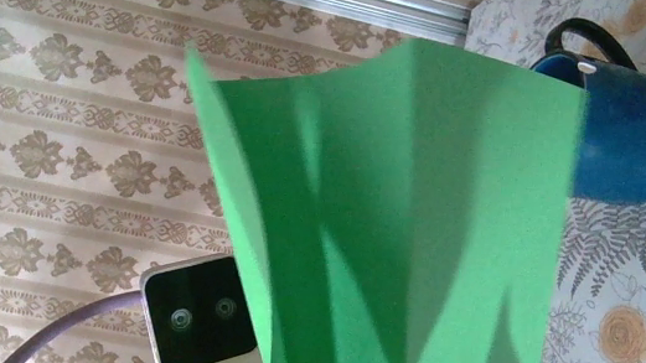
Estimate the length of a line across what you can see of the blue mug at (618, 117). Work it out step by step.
Real span: about 12.8 cm
Edge pixels: (587, 20), (645, 201)
Span in pixels = sqrt((645 - 587)^2 + (201 - 20)^2) = 190 px
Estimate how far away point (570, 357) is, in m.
0.361
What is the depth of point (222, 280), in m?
0.197
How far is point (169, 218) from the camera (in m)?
0.710
